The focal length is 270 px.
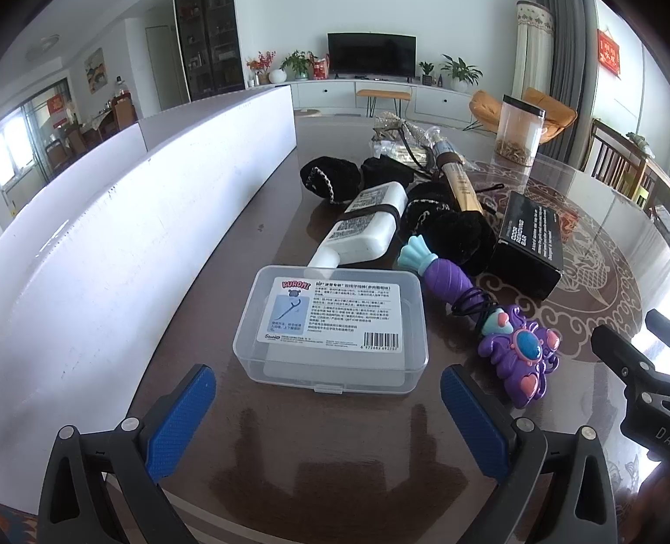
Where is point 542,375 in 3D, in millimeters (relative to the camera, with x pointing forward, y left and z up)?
(120, -129, -60)

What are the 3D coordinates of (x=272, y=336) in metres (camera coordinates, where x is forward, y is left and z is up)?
(0.127, 0.031, -0.031)

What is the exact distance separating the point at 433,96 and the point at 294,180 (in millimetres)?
2585

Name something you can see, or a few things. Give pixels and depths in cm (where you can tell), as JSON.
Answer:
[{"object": "purple toy wand", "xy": [477, 318], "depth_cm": 15.1}, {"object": "black carton", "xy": [533, 245], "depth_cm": 16.9}, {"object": "clear plastic box", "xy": [333, 327]}, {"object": "white tube", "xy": [364, 227], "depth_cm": 18.7}, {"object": "gold tube", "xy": [462, 188], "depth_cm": 23.1}, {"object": "long white box wall", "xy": [136, 232], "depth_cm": 13.0}]

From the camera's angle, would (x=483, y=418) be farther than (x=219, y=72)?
No

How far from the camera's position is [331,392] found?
13.6 cm

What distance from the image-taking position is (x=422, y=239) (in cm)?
18.1

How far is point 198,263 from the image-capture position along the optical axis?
0.200 meters

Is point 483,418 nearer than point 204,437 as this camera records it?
Yes

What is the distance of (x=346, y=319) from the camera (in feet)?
0.430

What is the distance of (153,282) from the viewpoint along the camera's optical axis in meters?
0.149

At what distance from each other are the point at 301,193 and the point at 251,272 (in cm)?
12.3

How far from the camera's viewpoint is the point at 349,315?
132mm

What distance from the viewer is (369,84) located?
2145 mm

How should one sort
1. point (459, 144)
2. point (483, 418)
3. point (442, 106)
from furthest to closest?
point (442, 106) → point (459, 144) → point (483, 418)

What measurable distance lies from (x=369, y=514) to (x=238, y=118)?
1.031 ft

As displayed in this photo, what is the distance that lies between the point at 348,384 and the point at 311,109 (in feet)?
9.484

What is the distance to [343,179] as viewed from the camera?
248 mm
